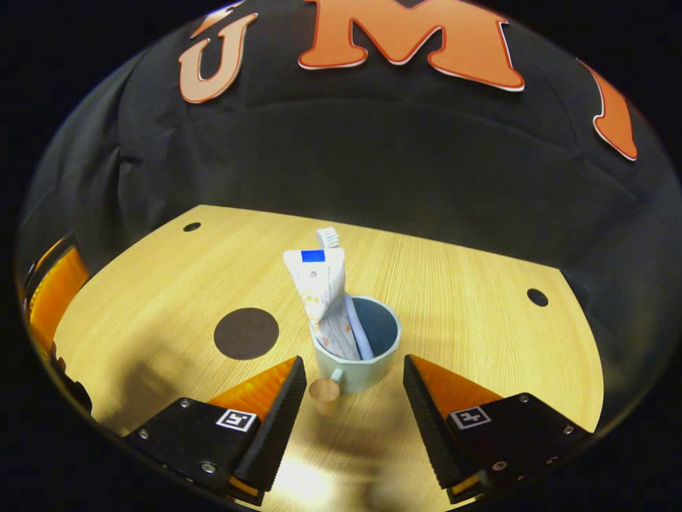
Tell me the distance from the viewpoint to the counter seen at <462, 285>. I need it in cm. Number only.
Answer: 36.8
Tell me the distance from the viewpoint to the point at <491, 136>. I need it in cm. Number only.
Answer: 26.1
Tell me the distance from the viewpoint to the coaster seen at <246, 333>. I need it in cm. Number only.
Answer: 28.6
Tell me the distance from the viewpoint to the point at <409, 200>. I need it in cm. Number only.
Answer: 42.9
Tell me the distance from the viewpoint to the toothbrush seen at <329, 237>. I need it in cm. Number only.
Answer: 15.4
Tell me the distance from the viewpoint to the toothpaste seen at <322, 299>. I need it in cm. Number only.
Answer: 14.1
